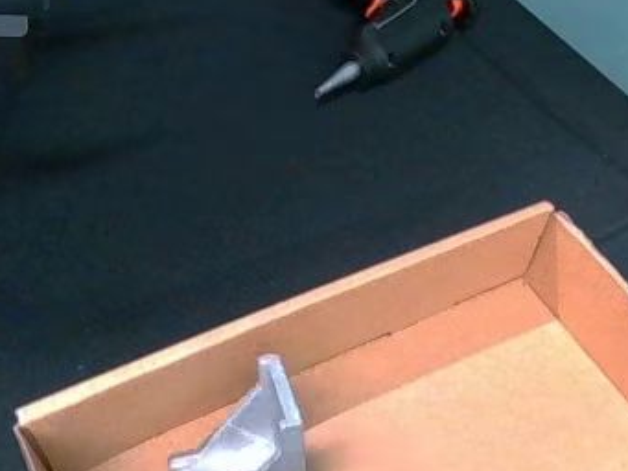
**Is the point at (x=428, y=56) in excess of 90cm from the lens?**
no

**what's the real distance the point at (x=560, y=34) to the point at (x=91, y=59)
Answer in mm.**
About 570mm apart.

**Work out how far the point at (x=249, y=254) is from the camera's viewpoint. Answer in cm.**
29.8cm.

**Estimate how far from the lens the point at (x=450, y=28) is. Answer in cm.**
The camera is 39.3cm from the point at (x=450, y=28).

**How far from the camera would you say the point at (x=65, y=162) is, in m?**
Maybe 0.323m.

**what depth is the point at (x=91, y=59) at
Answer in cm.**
The camera is 37.0cm from the point at (x=91, y=59).

